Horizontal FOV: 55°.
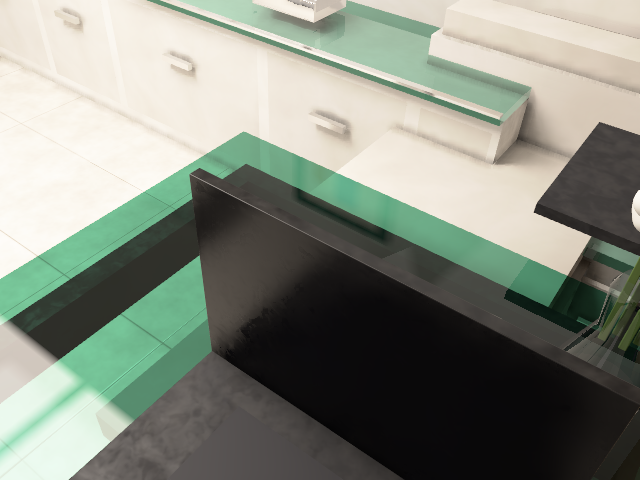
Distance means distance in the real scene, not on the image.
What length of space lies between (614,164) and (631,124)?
57.5 centimetres

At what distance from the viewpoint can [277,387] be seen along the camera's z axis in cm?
120.6

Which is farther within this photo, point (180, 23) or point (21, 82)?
point (21, 82)

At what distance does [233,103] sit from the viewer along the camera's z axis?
2.914m

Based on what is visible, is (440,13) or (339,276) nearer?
(339,276)

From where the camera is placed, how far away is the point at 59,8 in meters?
3.371

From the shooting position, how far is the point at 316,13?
100.14 inches

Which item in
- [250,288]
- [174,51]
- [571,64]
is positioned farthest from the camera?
[174,51]

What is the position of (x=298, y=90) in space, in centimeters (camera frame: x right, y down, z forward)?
(-9.2, -64.3, 261.7)

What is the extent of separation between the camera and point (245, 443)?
3.731 ft

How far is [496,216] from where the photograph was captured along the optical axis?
2004mm

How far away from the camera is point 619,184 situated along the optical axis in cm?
155.7

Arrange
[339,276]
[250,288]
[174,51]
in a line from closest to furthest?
1. [339,276]
2. [250,288]
3. [174,51]

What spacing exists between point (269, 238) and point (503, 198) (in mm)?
1334

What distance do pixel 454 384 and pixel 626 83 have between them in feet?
5.347

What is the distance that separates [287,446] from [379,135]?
159.8 cm

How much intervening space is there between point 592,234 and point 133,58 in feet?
8.455

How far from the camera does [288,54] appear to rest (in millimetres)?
2544

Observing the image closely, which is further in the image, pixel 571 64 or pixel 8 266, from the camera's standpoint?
pixel 8 266

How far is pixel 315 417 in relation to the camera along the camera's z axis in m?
1.177

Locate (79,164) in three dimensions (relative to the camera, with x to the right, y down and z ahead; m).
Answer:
(-1.253, -0.393, 3.173)

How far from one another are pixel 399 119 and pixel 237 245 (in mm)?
1505

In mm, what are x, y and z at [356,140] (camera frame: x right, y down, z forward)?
(154, -420, 2568)
